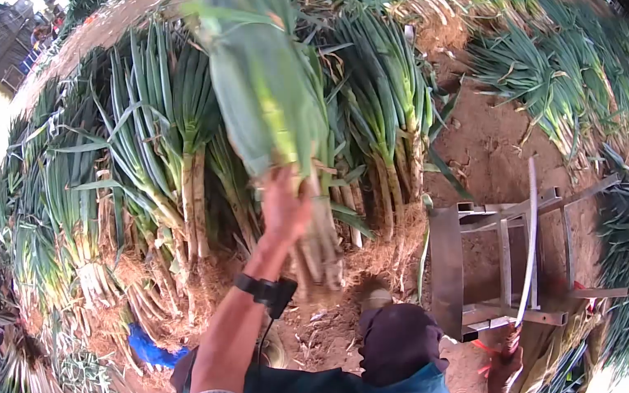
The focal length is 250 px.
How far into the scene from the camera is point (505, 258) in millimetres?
560

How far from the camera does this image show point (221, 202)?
665 mm

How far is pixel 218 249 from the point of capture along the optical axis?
0.62m

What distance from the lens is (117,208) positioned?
0.61 metres

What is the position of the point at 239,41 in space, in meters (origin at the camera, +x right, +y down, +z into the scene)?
(-0.158, -0.333, 0.453)

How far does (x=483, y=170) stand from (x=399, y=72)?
504 mm

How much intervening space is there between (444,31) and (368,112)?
2.293 feet

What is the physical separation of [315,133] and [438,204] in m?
0.52

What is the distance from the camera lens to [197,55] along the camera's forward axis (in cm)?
60.9

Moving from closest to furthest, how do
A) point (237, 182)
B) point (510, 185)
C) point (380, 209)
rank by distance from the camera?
point (237, 182) < point (380, 209) < point (510, 185)

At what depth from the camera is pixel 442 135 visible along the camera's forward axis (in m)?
0.87

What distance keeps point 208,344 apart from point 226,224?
1.419 ft

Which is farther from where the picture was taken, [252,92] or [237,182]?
[237,182]

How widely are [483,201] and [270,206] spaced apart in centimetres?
82.0

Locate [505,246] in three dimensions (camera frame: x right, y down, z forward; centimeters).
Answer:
(55.4, 14.4, 56.8)

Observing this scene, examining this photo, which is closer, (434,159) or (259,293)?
(259,293)

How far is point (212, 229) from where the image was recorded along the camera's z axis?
629mm

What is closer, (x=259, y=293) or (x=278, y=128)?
(x=259, y=293)

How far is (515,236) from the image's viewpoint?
77.9 cm

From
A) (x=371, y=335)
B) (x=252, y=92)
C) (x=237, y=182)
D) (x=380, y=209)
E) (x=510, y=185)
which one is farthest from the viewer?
(x=510, y=185)

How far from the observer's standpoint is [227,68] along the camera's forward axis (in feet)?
1.56

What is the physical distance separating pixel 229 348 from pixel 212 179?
470 mm

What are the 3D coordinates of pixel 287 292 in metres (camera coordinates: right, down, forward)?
(-0.043, 0.154, 0.386)
